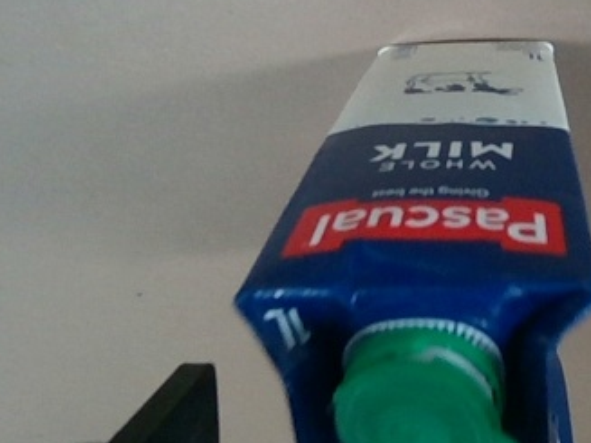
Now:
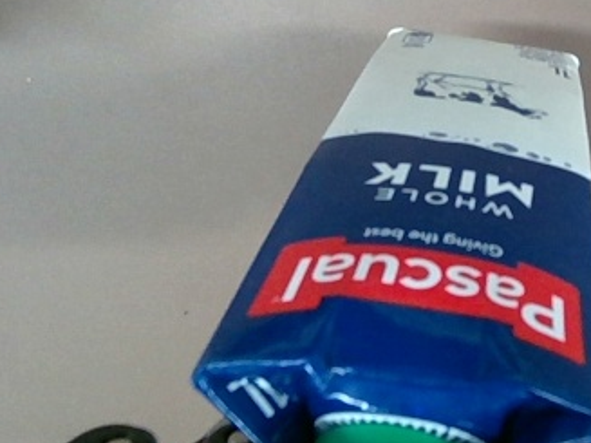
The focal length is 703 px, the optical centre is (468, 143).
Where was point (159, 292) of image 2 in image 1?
[102, 272]
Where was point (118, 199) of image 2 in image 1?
[32, 168]
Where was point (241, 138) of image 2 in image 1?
[168, 80]
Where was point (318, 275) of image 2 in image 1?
moved
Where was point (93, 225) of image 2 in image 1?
[8, 200]
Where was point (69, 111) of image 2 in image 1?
out of view
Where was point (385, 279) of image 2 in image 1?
moved
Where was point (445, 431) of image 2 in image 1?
moved
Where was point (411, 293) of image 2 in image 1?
moved
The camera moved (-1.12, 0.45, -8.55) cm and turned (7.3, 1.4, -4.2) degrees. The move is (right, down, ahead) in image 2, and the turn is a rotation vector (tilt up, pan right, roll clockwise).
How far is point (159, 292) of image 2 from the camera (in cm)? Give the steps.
Same point in image 1: (102, 272)
Lens distortion: small
With the camera's turn undone = (102, 272) rotated by (-7.3, -1.4, 4.2) degrees = (56, 340)
Disparity in x = 56 - 159 = -103 px
Pixels from centre = 56 - 468 = -412 px
Depth = (focal length * move right - pixels from centre * move ahead) / disparity = (703 * (-1.12) - (-412) * (-8.55)) / (-103) = (-787.36 - 3522.6) / (-103) = -4309.96 / (-103) = 41.8 cm
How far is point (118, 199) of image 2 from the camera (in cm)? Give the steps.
Same point in image 1: (32, 168)
Lens distortion: small
With the camera's turn undone = (32, 168) rotated by (-7.3, -1.4, 4.2) degrees = (-1, 226)
Disparity in x = -1 - 118 = -119 px
Pixels from centre = -1 - 468 = -469 px
Depth = (focal length * move right - pixels from centre * move ahead) / disparity = (703 * (-1.12) - (-469) * (-8.55)) / (-119) = (-787.36 - 4009.95) / (-119) = -4797.31 / (-119) = 40.3 cm
